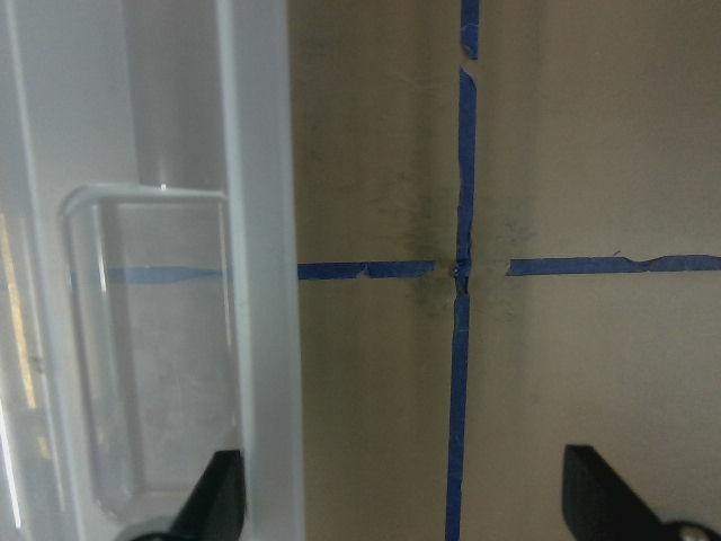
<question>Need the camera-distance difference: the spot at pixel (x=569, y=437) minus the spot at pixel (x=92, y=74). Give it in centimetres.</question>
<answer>The camera's distance to the spot at pixel (x=569, y=437) is greater than its distance to the spot at pixel (x=92, y=74) by 6.5cm.</answer>
